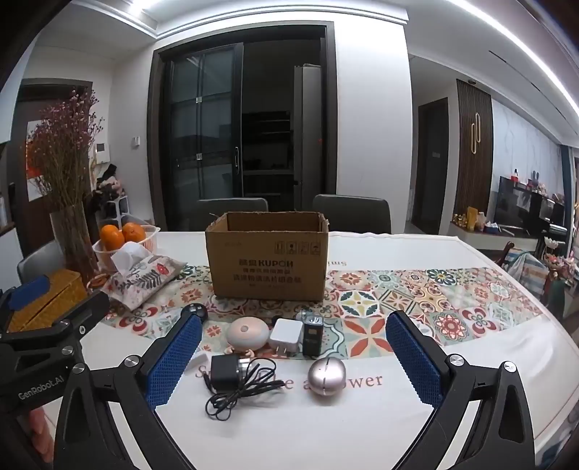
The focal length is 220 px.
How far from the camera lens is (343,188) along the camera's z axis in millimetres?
1558

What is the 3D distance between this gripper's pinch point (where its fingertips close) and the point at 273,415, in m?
0.196

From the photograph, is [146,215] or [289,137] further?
[289,137]

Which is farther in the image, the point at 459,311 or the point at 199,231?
the point at 199,231

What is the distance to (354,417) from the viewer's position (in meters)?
0.214

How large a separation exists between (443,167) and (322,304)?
10.148 feet

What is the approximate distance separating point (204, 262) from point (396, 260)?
0.562 metres

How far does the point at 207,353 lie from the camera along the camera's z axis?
1.024 ft

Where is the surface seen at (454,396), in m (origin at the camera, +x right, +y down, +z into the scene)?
(0.052, 0.048, 0.046)

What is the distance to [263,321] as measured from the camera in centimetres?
35.9

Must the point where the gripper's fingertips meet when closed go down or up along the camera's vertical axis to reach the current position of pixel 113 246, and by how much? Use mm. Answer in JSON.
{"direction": "up", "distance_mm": 46}

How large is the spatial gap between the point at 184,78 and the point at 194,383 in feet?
6.927

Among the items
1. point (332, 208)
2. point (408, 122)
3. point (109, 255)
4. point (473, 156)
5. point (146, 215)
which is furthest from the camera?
point (473, 156)

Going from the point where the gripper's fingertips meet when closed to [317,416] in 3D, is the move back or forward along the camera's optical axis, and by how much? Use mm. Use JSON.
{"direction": "forward", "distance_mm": 90}

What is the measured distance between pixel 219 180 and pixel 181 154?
438 mm

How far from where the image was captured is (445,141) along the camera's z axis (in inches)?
88.70

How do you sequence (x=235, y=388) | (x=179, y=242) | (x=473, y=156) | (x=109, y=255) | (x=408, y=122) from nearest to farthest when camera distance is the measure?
(x=235, y=388) → (x=109, y=255) → (x=179, y=242) → (x=408, y=122) → (x=473, y=156)

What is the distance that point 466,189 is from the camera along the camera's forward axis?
2.143 meters

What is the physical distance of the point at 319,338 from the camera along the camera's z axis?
29.8 centimetres

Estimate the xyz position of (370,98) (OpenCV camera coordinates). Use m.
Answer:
(0.561, -1.090, 1.270)

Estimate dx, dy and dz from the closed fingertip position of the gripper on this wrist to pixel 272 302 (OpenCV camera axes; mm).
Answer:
(-43, 74, 319)

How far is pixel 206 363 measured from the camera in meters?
0.293

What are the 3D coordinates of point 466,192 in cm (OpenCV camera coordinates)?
(223.4, -72.2, 215.6)

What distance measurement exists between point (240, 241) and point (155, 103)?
6.166 feet

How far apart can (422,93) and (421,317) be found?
3.862 m

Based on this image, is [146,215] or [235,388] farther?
[146,215]

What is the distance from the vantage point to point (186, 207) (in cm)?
179.2
